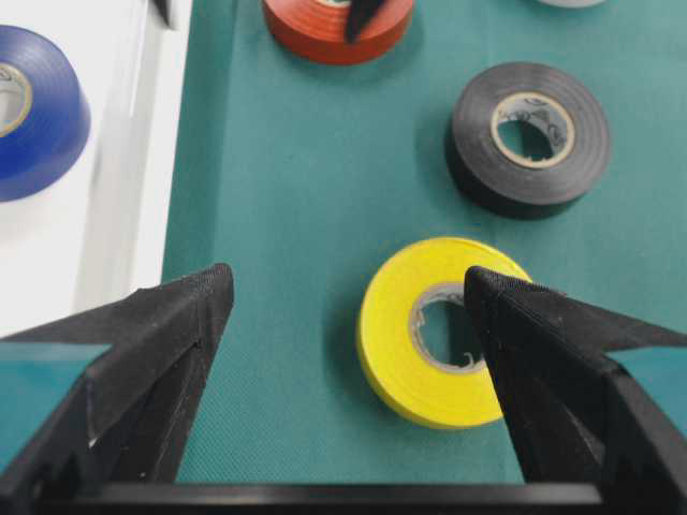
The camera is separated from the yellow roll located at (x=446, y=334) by 28.0 centimetres.
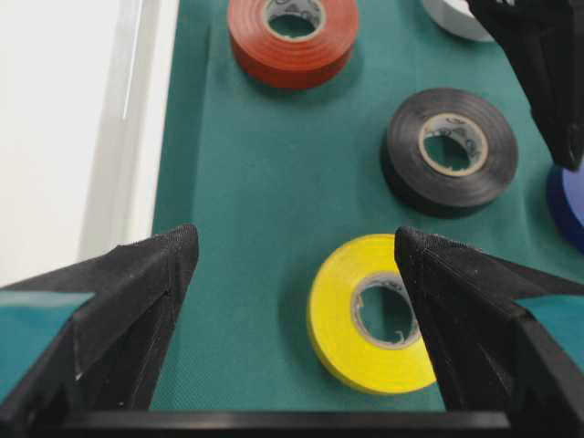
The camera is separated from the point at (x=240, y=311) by 28.1 centimetres.
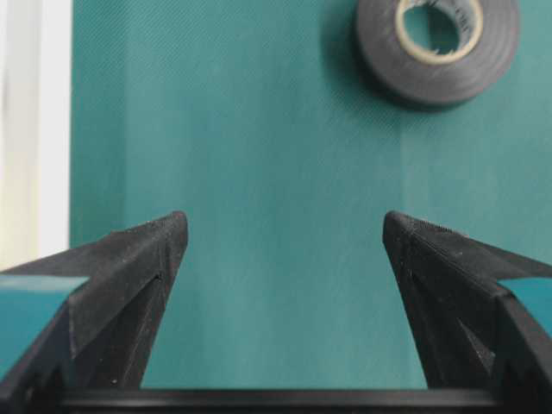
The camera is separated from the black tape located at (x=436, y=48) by 24.6 centimetres.
